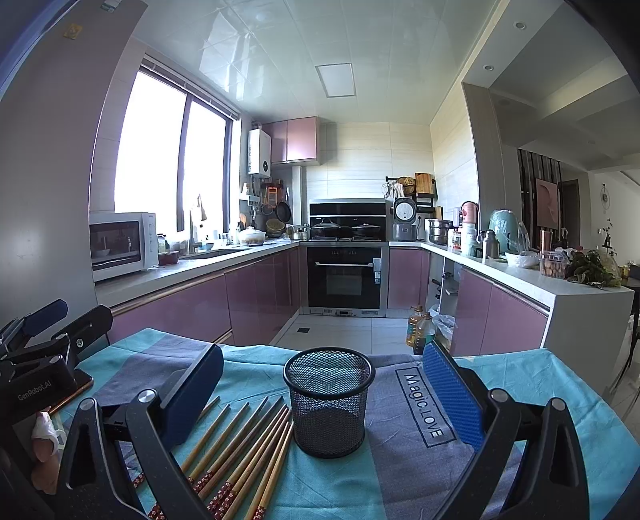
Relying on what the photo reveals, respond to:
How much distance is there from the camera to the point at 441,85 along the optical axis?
1493mm

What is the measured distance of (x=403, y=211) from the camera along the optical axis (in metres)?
2.52

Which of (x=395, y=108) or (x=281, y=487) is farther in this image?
(x=395, y=108)

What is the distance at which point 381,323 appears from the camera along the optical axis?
2.36 meters

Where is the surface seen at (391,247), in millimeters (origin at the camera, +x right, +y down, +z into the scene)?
(670, -285, 2305)

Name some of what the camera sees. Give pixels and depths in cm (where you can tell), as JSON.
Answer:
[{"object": "chopsticks", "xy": [249, 459], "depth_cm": 20.1}, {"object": "black mesh cup", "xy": [329, 399]}]

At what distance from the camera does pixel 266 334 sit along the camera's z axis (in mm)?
1709

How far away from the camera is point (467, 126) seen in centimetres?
141.5

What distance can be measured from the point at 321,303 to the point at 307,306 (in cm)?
14.9

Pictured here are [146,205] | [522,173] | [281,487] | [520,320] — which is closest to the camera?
[281,487]

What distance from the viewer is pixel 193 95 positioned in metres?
1.44

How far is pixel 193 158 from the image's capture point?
1701mm

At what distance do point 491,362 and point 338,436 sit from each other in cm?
31.6

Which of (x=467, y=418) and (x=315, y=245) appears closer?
(x=467, y=418)

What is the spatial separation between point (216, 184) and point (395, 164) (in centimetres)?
201.5

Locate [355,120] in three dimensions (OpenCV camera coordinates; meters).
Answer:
(0.409, -1.896, 2.525)

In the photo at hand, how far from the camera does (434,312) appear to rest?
1843 mm

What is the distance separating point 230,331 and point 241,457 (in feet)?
3.59
